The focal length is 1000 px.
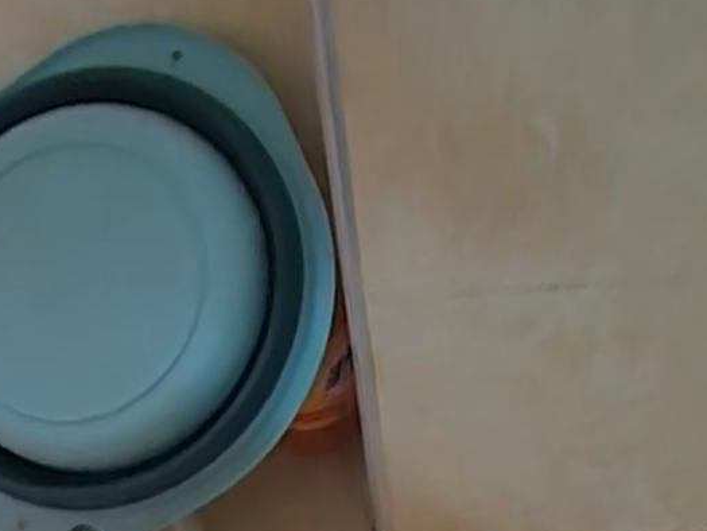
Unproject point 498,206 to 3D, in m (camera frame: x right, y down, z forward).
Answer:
(0.099, -0.040, 0.683)

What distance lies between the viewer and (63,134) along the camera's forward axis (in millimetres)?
776

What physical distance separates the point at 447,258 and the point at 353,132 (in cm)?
11.3

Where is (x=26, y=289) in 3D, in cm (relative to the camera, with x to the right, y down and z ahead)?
(-25.7, 1.8, 77.1)

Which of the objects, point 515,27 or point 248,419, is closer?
point 515,27

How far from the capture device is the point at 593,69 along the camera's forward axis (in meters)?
0.633

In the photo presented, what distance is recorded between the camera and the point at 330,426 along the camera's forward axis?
37.00 inches

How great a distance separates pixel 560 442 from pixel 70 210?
427 millimetres

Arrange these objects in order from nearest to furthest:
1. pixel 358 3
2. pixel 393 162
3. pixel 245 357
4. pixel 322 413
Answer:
pixel 358 3, pixel 393 162, pixel 245 357, pixel 322 413

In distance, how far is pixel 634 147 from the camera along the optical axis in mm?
648

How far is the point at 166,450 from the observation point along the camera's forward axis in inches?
28.95

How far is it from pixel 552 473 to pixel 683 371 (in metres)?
0.137

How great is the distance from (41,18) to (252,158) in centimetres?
27.2

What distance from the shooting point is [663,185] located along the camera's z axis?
65.3 centimetres

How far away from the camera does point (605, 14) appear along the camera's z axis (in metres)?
0.606

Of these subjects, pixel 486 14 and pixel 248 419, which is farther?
pixel 248 419

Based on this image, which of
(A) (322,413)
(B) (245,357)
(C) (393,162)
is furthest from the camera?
(A) (322,413)

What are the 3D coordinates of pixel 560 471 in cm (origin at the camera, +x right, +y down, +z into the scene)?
(16.5, 16.4, 79.9)

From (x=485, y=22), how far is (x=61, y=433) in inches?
16.54

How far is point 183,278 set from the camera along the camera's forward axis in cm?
75.8

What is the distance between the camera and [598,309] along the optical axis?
71.0cm

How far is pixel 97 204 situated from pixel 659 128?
41.9 centimetres

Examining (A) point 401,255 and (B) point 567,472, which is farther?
(B) point 567,472
